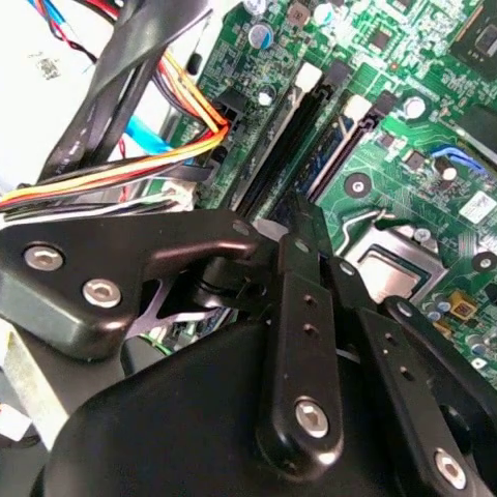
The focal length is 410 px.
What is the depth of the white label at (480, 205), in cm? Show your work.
Actual span ≈ 1.3 cm
Edge pixels: (467, 219), (489, 197)
Span in pixels = sqrt((489 - 467)^2 + (219 - 197)^2) = 31 px
Distance = focal length * actual span / span in pixels = 410 * 1.3 / 31 = 17.2 cm
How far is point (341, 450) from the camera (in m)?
0.064
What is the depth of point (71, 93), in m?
0.181
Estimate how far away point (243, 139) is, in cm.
17.0
